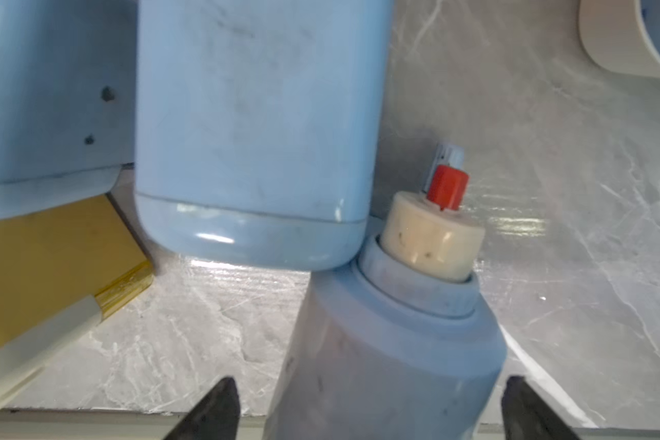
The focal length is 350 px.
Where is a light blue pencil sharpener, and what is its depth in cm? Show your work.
Pixel: (267, 12)
Endpoints: (137, 78), (382, 86)
Span in the image = √((382 - 137)² + (86 - 78)²) = 245 px
Actual span ≈ 5.1 cm
Depth = focal length · actual span / span in the image = 350 · 5.1 / 245 = 7.3 cm
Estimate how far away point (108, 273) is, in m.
0.137
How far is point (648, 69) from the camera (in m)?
0.109
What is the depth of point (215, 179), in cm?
7.3
